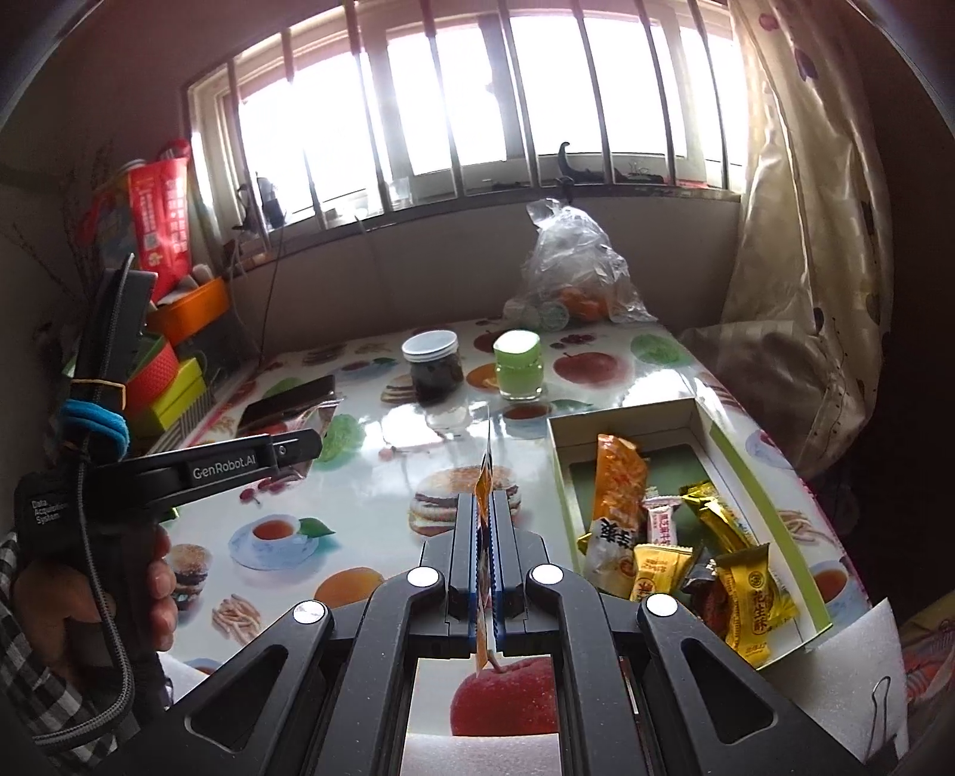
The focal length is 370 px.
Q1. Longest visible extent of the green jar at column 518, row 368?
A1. 0.081 meters.

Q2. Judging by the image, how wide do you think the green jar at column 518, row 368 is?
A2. 0.052 meters.

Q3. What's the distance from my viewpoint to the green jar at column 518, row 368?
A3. 0.394 meters.

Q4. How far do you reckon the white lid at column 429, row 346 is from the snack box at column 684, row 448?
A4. 0.305 meters.

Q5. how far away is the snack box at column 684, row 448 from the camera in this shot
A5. 0.297 meters.

